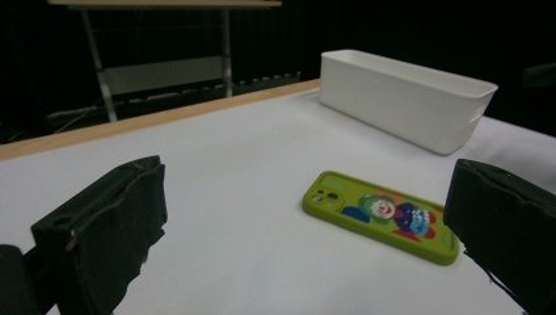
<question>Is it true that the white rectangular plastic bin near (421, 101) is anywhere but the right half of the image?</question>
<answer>no</answer>
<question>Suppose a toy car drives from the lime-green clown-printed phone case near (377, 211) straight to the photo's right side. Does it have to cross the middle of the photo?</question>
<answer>no</answer>
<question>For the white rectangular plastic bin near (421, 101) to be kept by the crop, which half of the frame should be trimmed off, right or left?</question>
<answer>left</answer>
